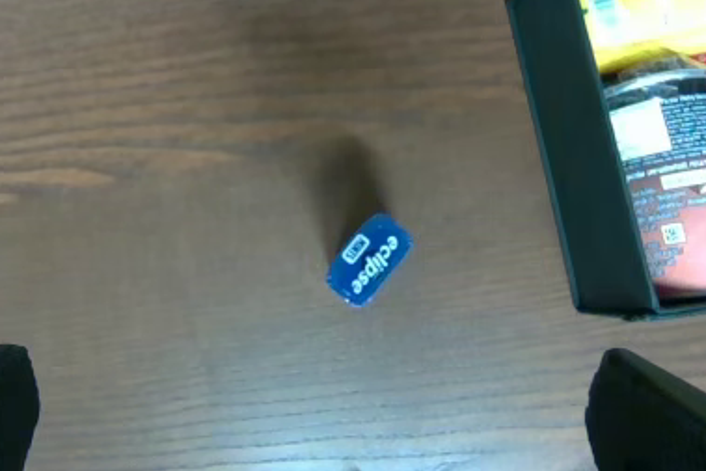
Operator: For the small blue Eclipse gum pack at <373, 252>, what's the left/right correction for the gripper?
Robot: 1.1 in to the right
Operator: How far ahead of your fingertips is the small blue Eclipse gum pack at <373, 252>, counting only the way the gripper faces?
Robot: 5.7 in
